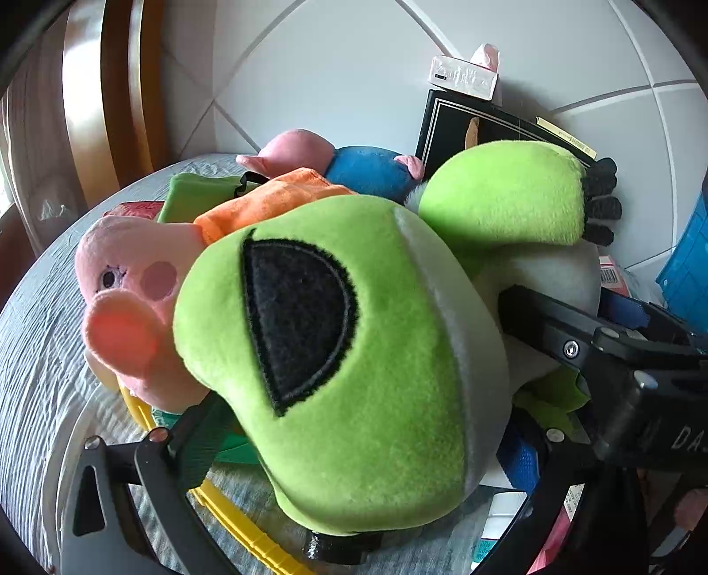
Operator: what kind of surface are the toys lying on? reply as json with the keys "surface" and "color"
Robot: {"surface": "wrinkled fabric cover", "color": "pale grey-blue"}
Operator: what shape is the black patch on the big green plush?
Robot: a half circle
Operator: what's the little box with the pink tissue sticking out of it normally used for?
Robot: it holds tissues so you can pull them out one at a time.
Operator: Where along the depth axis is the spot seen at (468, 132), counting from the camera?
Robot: 10.7 inches
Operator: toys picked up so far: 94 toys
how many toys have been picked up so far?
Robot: 94 toys
